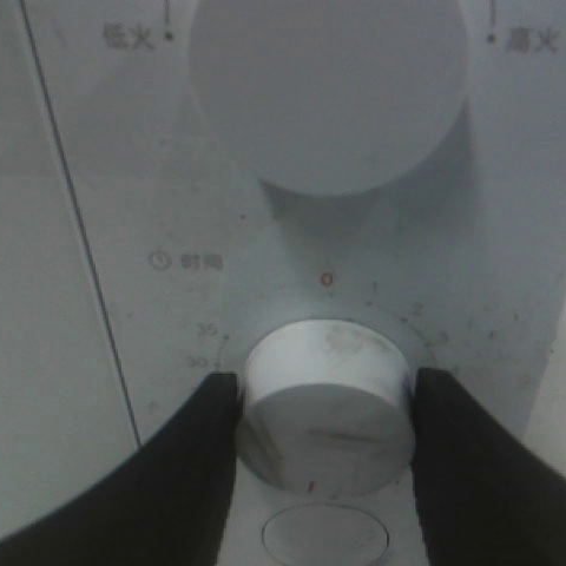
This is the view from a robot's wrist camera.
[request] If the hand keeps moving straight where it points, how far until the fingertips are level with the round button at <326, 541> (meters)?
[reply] 0.026 m
